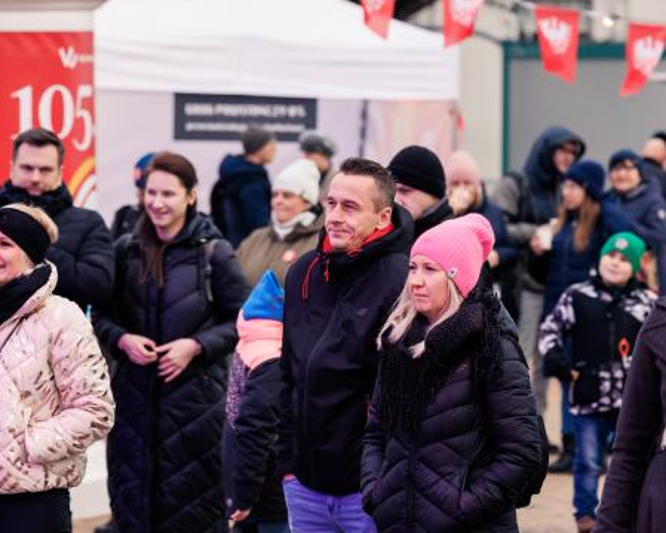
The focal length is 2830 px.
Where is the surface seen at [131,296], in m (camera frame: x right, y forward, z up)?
(-0.77, 10.85, -0.11)

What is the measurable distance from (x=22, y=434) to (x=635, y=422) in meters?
2.40

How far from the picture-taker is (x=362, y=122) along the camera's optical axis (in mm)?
24557

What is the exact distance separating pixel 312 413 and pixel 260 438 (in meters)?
1.17

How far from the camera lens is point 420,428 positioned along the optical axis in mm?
7670

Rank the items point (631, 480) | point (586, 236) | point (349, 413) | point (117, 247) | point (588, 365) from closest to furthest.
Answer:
point (631, 480)
point (349, 413)
point (117, 247)
point (588, 365)
point (586, 236)

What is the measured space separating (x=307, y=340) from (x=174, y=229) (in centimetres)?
232

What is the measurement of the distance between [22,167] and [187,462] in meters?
1.28

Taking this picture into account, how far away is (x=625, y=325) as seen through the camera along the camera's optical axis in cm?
1336

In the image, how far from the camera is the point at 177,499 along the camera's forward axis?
10671 millimetres

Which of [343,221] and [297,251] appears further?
[297,251]

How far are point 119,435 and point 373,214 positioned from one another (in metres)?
2.54

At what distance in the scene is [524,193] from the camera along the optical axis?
17.8m

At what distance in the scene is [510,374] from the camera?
7.68 metres

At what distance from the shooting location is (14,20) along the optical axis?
45.8 ft

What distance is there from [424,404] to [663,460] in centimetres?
106

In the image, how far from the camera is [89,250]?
35.5 feet

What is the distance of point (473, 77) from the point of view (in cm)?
4218

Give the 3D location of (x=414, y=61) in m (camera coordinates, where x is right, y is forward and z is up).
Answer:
(0.66, 22.80, 1.65)

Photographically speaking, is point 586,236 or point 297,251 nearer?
point 297,251

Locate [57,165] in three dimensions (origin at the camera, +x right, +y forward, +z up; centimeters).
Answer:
(-105, 1079, 39)

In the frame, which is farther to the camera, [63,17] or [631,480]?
[63,17]

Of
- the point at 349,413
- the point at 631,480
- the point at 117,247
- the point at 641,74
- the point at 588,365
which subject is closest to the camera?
the point at 631,480
